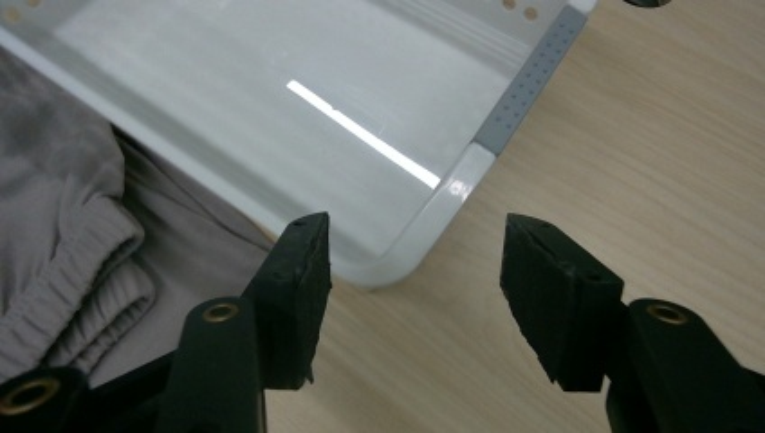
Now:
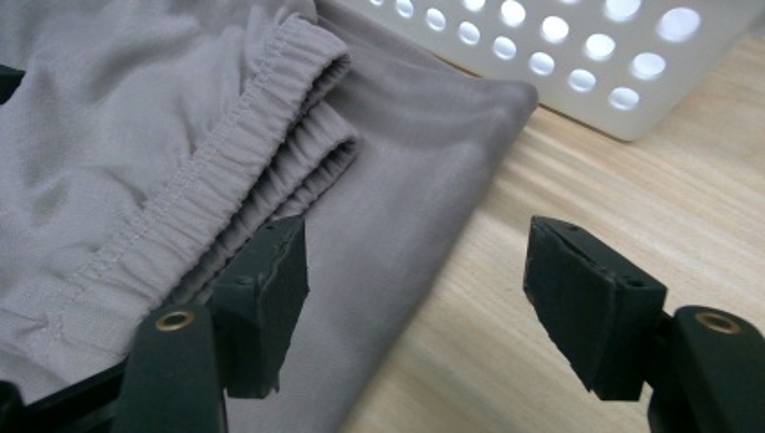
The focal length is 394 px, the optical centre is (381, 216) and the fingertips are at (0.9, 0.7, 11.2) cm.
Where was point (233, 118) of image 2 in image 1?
[43, 281]
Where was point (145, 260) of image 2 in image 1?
out of view
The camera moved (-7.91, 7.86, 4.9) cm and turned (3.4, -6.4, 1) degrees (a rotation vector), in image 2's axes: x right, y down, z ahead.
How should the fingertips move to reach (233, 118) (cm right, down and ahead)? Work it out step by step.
In image 1: (43, 281)
Lens distortion: small
With the camera's turn undone = (43, 281) rotated by (-3.4, 6.4, -1) degrees = (111, 304)
Disparity in y = 304 − 118 = 186 px
Pixels from centre = 304 − 216 = 88 px
Depth = (focal length × move down − pixels from centre × move ahead) ÷ disparity = (394 × 7.86 − 88 × 4.9) ÷ 186 = (3096.84 − 431.2) ÷ 186 = 2665.64 ÷ 186 = 14.3 cm
Right of the camera = (x − centre x) × depth ÷ focal length = (233 − 381) × 14.3 ÷ 394 = -5.4 cm
Down from the camera = (y − centre y) × depth ÷ focal length = (118 − 216) × 14.3 ÷ 394 = -3.6 cm
Offset = (right, down, depth) − fingertips = (-5.4, -3.6, 14.3) − (0.9, 0.7, 11.2) = (-6.3, -4.3, 3.1) cm
Would closing now pinch that exact spot? no
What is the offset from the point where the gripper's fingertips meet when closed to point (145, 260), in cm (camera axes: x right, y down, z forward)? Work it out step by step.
In image 1: out of view, so can't triangulate
Depth ≈ 11.9 cm
Right of the camera = (x − centre x) × depth ÷ focal length = (145 − 381) × 11.9 ÷ 394 = -7.1 cm
Down from the camera = (y − centre y) × depth ÷ focal length = (260 − 216) × 11.9 ÷ 394 = 1.3 cm
Offset = (right, down, depth) − fingertips = (-7.1, 1.3, 11.9) − (0.9, 0.7, 11.2) = (-8.0, 0.6, 0.7) cm
Would closing now pinch that exact spot? no
